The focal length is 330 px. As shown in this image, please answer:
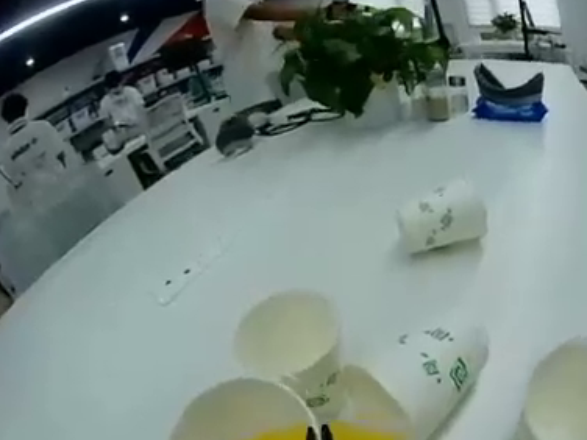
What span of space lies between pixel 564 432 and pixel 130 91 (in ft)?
14.48

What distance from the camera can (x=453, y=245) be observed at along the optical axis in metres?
0.34

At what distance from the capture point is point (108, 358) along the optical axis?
0.36 meters

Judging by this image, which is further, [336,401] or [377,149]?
[377,149]

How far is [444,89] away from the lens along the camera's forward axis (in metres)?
0.68

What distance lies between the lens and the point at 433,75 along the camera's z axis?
2.179 ft

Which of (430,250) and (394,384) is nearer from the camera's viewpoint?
(394,384)

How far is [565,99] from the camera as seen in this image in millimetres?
687

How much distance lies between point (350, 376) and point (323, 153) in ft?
1.91

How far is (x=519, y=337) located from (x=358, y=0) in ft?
19.94

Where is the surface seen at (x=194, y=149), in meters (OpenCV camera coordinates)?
(-0.926, -0.683, 2.964)

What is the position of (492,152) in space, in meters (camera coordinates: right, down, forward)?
(0.346, -0.133, 0.500)

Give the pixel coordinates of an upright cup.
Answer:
(225, 439)

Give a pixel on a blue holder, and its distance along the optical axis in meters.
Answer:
(511,111), 0.590 meters

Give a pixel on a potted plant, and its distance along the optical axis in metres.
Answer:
(353, 52), 0.616 metres

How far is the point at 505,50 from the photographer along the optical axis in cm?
252.4

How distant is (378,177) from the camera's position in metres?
0.53

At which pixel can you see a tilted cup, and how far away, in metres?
[572,418], 0.084 metres

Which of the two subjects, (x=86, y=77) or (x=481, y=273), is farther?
(x=86, y=77)

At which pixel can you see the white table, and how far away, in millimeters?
(277,206), 554 millimeters

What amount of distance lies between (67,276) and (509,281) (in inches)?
33.73

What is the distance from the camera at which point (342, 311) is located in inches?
12.19
